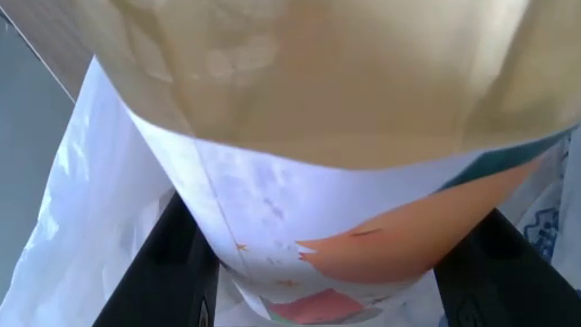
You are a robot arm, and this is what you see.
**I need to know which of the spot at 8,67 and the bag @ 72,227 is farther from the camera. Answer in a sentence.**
In this photo, of the spot at 8,67 and the bag @ 72,227, the more distant one is the spot at 8,67.

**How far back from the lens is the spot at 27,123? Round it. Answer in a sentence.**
Seen from the camera, the spot at 27,123 lies at a depth of 107 cm.

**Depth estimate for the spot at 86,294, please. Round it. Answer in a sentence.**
The camera is separated from the spot at 86,294 by 14 cm.

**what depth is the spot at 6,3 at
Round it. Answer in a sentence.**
From the lens, the spot at 6,3 is about 27 cm away.

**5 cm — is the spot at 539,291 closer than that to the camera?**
No.

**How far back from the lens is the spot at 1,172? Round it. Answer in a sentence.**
Seen from the camera, the spot at 1,172 lies at a depth of 100 cm.

